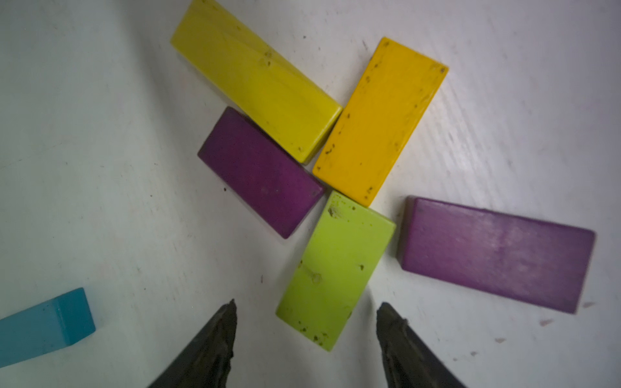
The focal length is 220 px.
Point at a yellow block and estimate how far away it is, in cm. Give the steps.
Position in the image: (256, 80)
Endpoints: (184, 16), (325, 138)
Size in pixels = √((325 - 184)² + (138 - 16)²) = 186 px
Actual size ≈ 9.0 cm
Depth = focal length × actual size / size in pixels = 220 × 9.0 / 186 = 10.6 cm
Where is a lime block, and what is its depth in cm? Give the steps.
Position in the image: (335, 269)
Endpoints: (301, 334), (365, 207)
Size in pixels = √((365 - 301)² + (334 - 207)²) = 142 px
Actual size ≈ 6.2 cm
Depth = focal length × actual size / size in pixels = 220 × 6.2 / 142 = 9.6 cm
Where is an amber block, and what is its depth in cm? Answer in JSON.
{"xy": [379, 120], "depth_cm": 8.9}
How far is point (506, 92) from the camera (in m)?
0.09
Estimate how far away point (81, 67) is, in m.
0.14
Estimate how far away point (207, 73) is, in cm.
10.5
